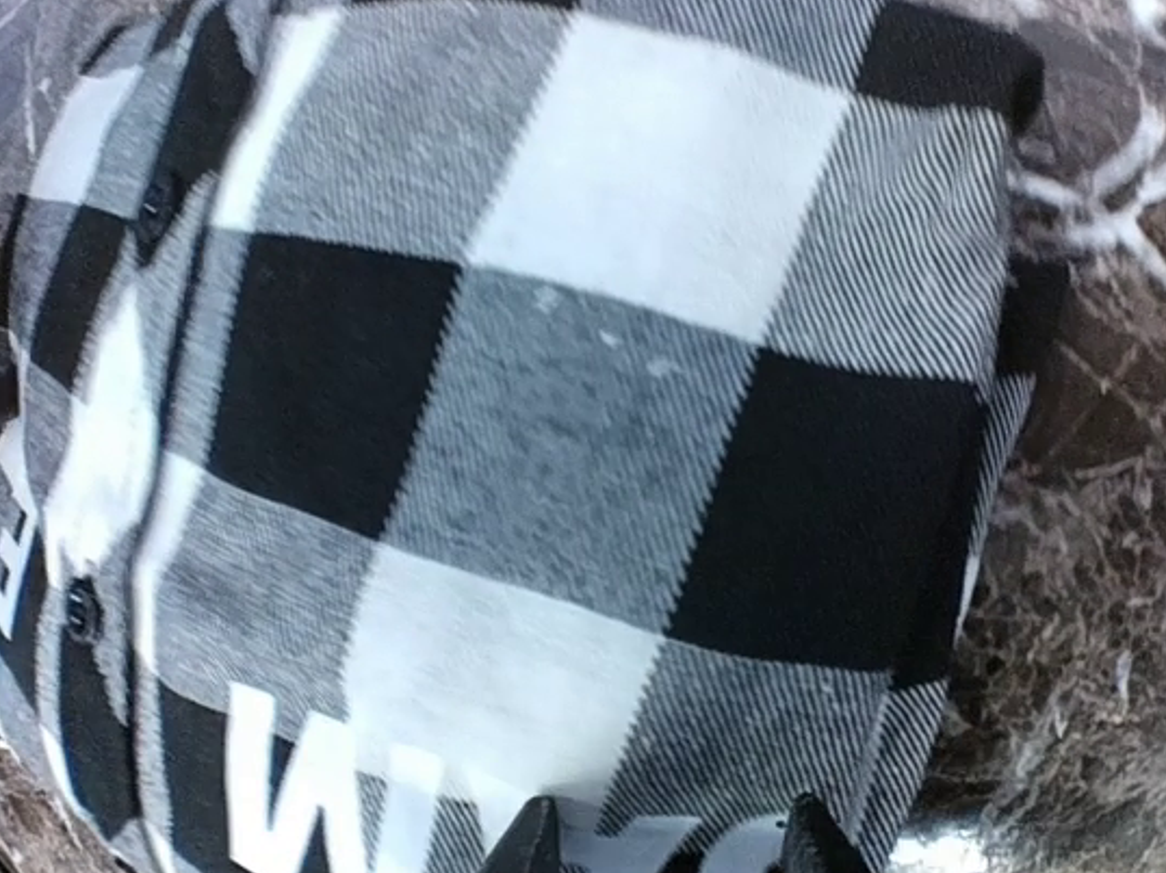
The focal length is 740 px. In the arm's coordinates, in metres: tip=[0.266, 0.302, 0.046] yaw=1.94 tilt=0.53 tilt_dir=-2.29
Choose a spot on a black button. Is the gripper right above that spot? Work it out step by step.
Black button: at (79, 603)
Where the gripper would land: (672, 828)
Gap right in the picture ≈ -0.106 m
Gap up in the picture ≈ 0.026 m
Picture right, in the arm's axes = (cos(yaw), sin(yaw)) = (cos(1.94), sin(1.94)) = (-0.361, 0.933)
Picture up, in the arm's axes = (-sin(yaw), cos(yaw)) = (-0.933, -0.361)
Move = gap right · picture right + gap up · picture up = -0.106 · (-0.361, 0.933) + 0.026 · (-0.933, -0.361) = (0.014, -0.108) m
New position = tip + move = (0.266, 0.302) + (0.014, -0.108) = (0.280, 0.194) m
Distance to move = √(0.014² + (-0.108)²) = 0.109 m
Lined up (within 0.02 m)? 0.109 ≥ 0.02, so no
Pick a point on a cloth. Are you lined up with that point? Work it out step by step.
Cloth: at (527, 332)
Where the gripper would land: (672, 828)
Gap right in the picture ≈ -0.015 m
Gap up in the picture ≈ 0.067 m
Picture right, in the arm's axes = (cos(yaw), sin(yaw)) = (cos(1.94), sin(1.94)) = (-0.361, 0.933)
Picture up, in the arm's axes = (-sin(yaw), cos(yaw)) = (-0.933, -0.361)
Move = gap right · picture right + gap up · picture up = -0.015 · (-0.361, 0.933) + 0.067 · (-0.933, -0.361) = (-0.057, -0.038) m
New position = tip + move = (0.266, 0.302) + (-0.057, -0.038) = (0.209, 0.264) m
Distance to move = √((-0.057)² + (-0.038)²) = 0.069 m
Lined up (within 0.02 m)? 0.069 ≥ 0.02, so no
